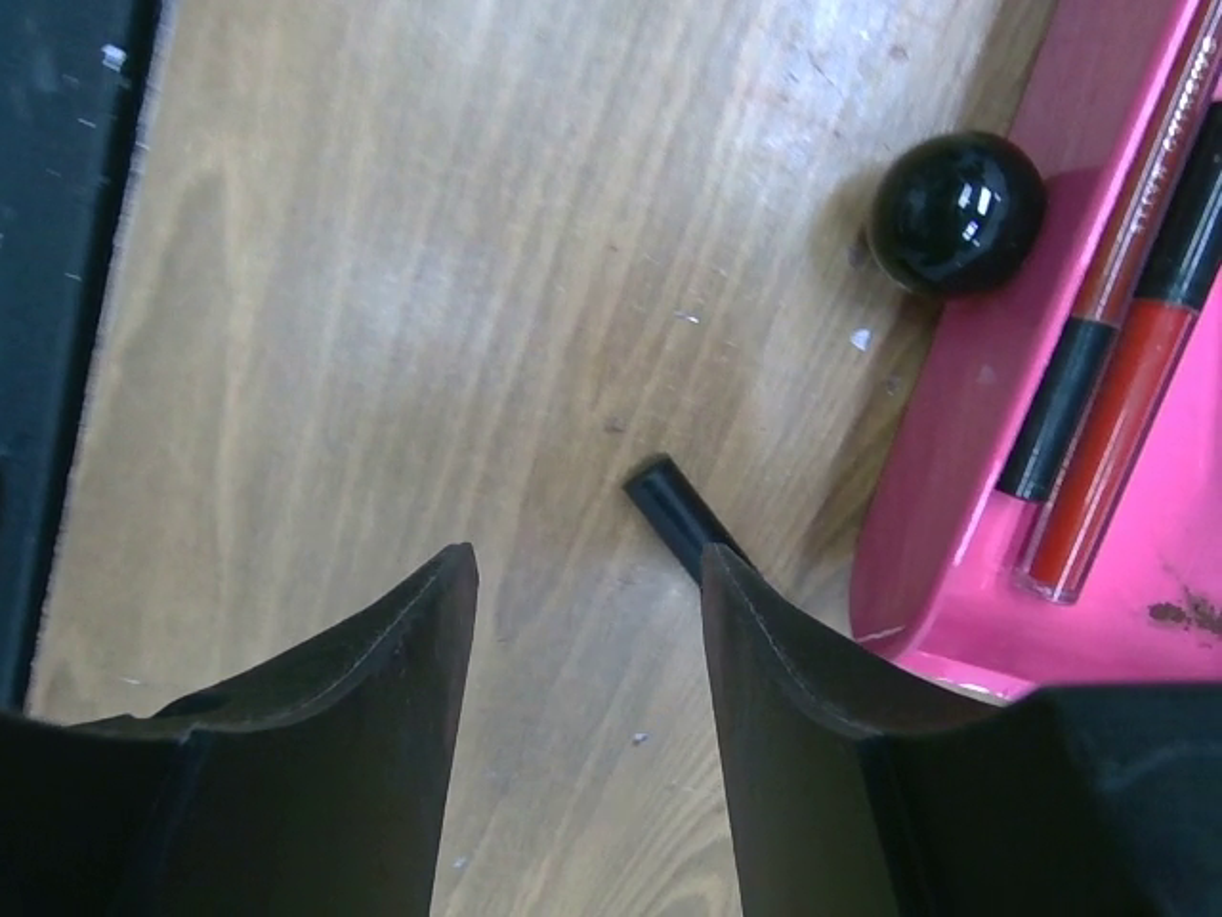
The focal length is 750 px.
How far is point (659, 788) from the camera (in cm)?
20.1
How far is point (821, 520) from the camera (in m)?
0.18
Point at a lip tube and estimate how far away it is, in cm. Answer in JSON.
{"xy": [1186, 256], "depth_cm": 14.4}
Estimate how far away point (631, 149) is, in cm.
16.0
